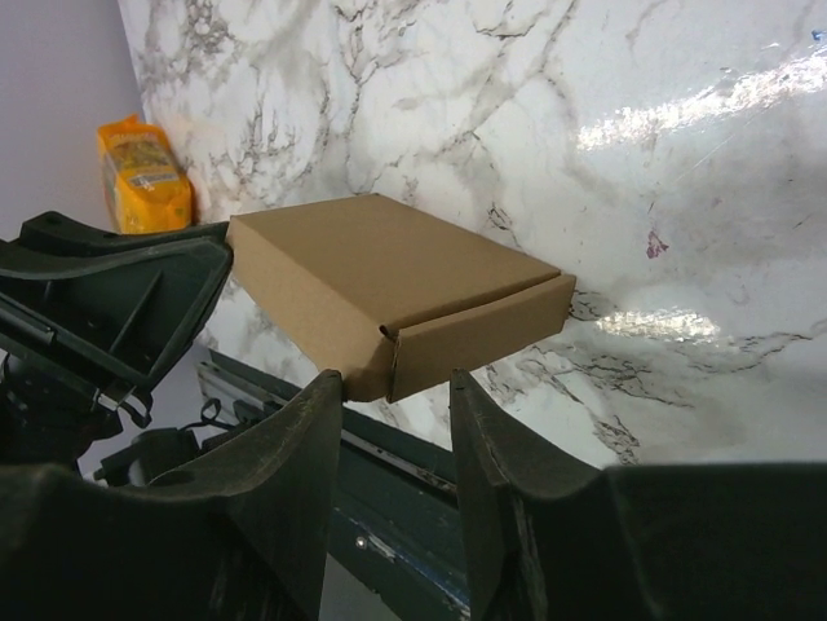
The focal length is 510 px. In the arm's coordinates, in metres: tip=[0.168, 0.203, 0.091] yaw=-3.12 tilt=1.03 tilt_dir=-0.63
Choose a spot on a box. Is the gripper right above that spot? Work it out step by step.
Box: pixel (392, 296)
Spot straight below the gripper: (414, 374)
Offset right in the image ~ -0.016 m
Offset up in the image ~ 0.020 m
Image right, in the arm's axes = (cos(yaw), sin(yaw)) = (cos(-3.12), sin(-3.12)) = (-1.000, -0.022)
Image up, in the arm's axes = (-sin(yaw), cos(yaw)) = (0.022, -1.000)
Move = offset right * image right + offset up * image up = -0.016 * (-1.000, -0.022) + 0.020 * (0.022, -1.000) = (0.016, -0.020) m
New position = tip + move = (0.168, 0.203) + (0.016, -0.020) = (0.184, 0.183) m
Length of the move = sqrt(0.016**2 + (-0.020)**2) = 0.026 m
Lined up (within 0.02 m)? 0.026 >= 0.02, so no
